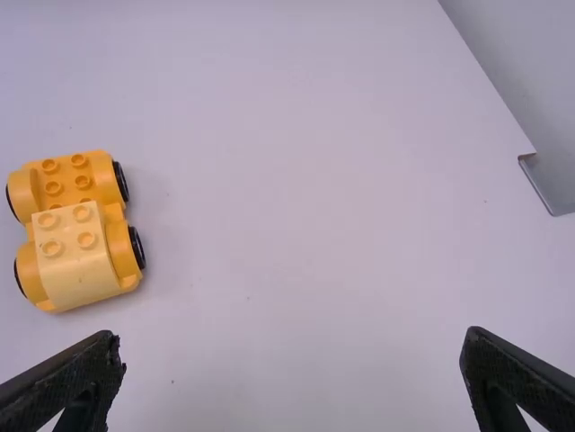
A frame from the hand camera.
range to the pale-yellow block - 17.7 cm
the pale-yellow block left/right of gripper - Left
